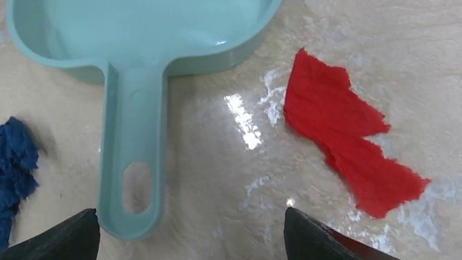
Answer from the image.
If the frame stays fixed, which way must the picture move to put the teal dustpan in the centre, right or left?
right
Which of the image's two halves, left or right, should you print if you want the teal dustpan in the print?
left
